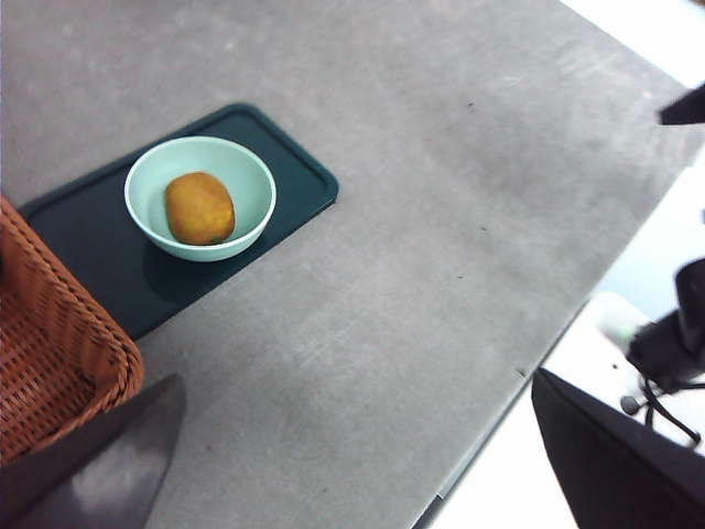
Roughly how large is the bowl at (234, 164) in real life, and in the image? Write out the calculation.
Real size ≈ 12.2 cm
Opposite edges: (153, 148), (250, 244)
Size in the image = sqrt((250 - 153)^2 + (244 - 148)^2) = 136 px
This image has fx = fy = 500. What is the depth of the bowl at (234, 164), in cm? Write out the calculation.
Depth = focal length * real size / size in the image = 500 * 12.2 / 136 = 44.9 cm
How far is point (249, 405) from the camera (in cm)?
39.9
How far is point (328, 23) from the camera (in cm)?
68.4
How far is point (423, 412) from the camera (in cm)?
42.6
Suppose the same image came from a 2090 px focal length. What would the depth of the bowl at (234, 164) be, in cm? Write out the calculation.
Depth = focal length * real size / size in the image = 2090 * 12.2 / 136 = 187.5 cm
